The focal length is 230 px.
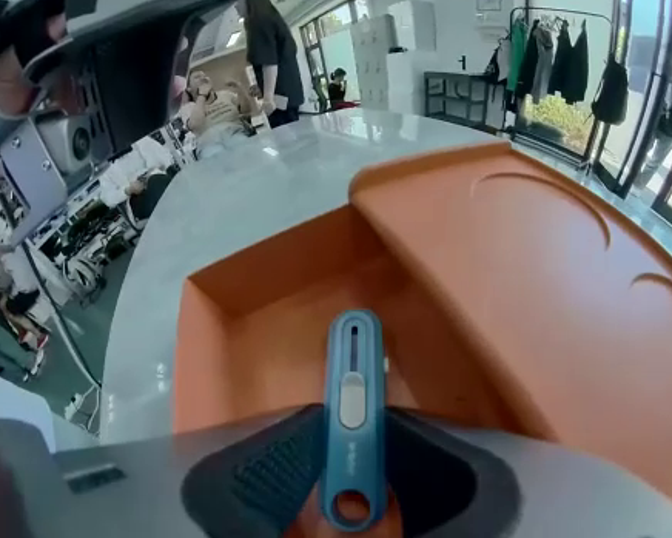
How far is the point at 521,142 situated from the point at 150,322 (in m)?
3.529

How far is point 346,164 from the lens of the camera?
0.345 metres

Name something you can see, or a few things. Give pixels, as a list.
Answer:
- open orange box (270, 316)
- blue utility knife (352, 401)

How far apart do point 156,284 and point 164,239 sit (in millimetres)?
111

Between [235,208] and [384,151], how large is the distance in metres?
0.244

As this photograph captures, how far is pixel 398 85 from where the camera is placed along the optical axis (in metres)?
2.648

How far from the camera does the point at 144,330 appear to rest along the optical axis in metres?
0.190

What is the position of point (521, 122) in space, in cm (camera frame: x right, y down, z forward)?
(216.3, -185.2, 209.7)

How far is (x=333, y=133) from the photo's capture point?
501 millimetres

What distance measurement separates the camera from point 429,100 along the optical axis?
2.588 m

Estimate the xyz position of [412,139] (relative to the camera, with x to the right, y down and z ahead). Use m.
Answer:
(0.132, -0.236, 0.383)

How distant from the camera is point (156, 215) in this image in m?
0.408

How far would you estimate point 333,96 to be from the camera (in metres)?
3.863

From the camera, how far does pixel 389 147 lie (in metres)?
0.370
